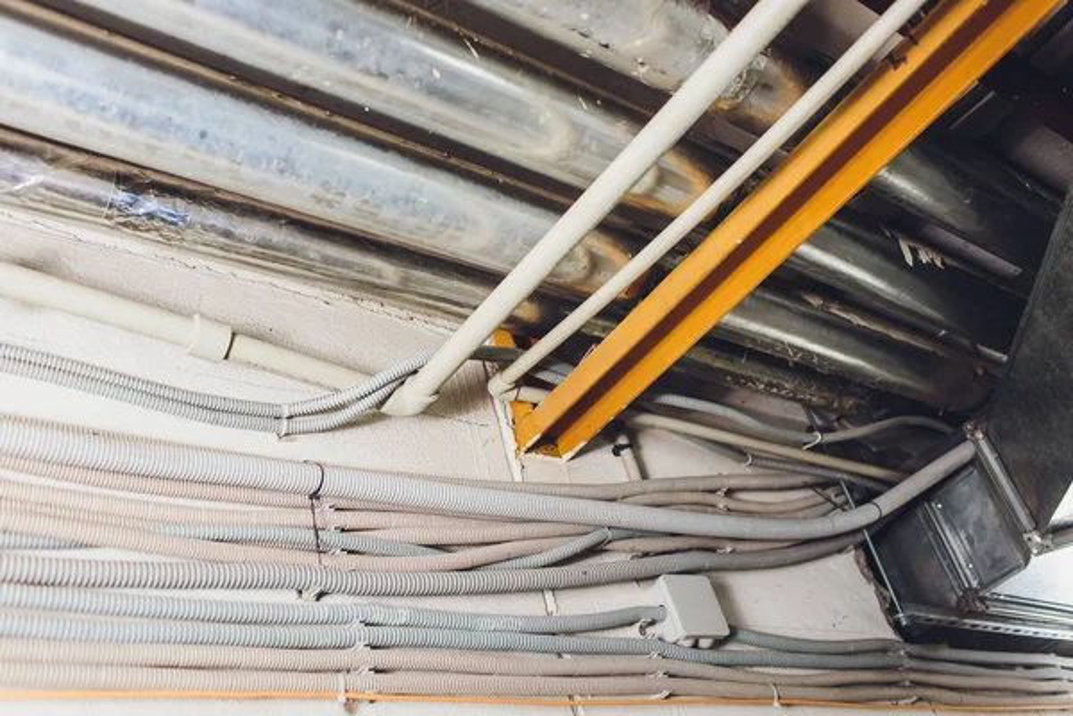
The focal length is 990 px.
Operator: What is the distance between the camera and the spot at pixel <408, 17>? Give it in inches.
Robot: 35.2 in
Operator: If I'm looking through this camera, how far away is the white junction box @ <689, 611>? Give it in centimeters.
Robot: 115.7 cm
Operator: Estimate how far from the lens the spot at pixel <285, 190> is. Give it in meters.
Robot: 0.946 m
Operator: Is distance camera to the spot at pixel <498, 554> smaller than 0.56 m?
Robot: no
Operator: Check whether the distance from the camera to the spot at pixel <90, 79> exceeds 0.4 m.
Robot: yes
